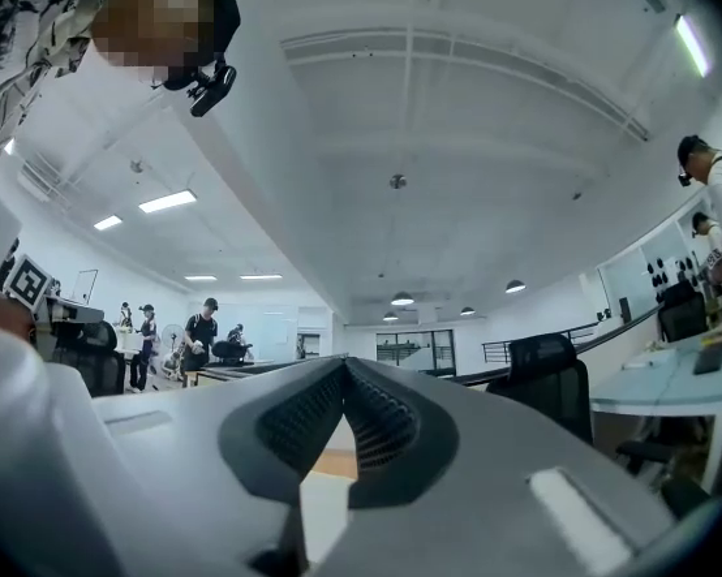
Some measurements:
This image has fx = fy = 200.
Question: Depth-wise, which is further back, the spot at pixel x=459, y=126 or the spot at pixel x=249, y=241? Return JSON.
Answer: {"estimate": "spot at pixel x=249, y=241"}

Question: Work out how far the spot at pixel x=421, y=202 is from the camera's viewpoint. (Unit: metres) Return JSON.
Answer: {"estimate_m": 3.20}

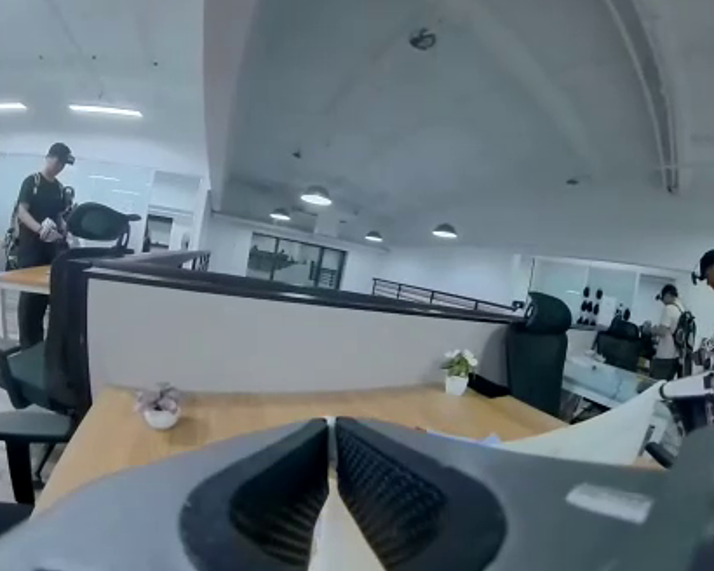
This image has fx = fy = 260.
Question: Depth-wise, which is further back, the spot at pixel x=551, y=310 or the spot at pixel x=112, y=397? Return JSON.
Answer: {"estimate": "spot at pixel x=551, y=310"}

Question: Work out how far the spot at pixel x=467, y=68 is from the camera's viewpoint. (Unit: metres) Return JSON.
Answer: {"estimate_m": 2.38}

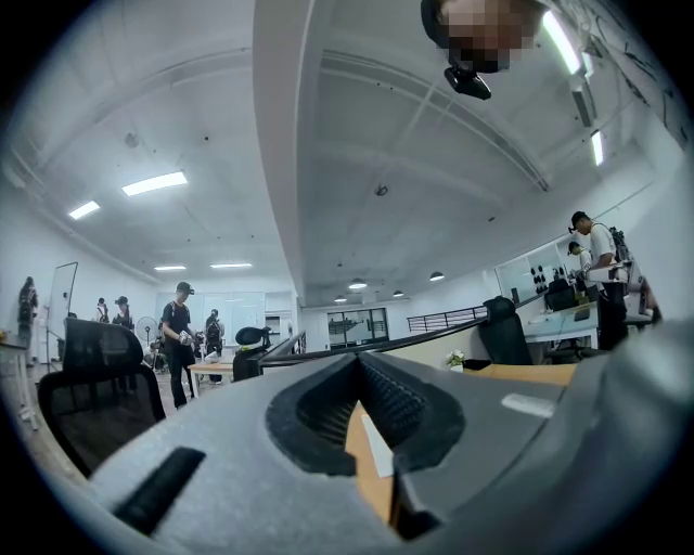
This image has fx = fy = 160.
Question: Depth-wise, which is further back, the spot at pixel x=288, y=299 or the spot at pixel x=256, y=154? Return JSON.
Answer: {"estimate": "spot at pixel x=288, y=299"}

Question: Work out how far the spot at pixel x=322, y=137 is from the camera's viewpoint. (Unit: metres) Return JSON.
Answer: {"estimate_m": 1.91}

